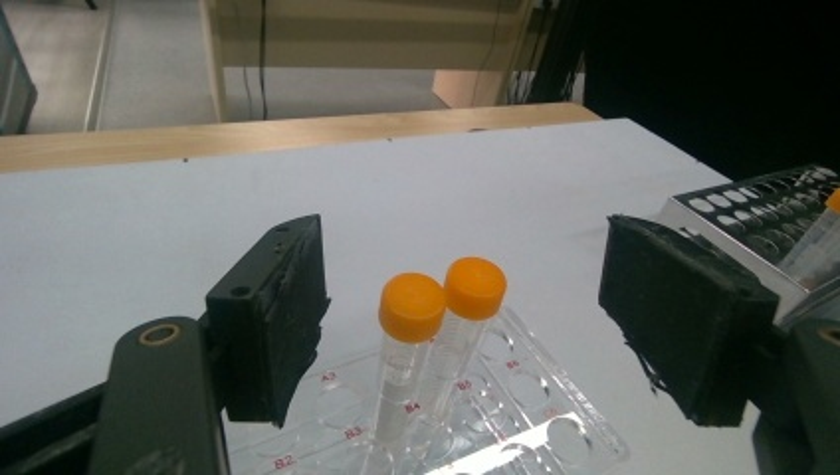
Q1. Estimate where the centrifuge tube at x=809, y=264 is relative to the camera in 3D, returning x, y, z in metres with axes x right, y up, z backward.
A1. 0.243, -0.017, -0.266

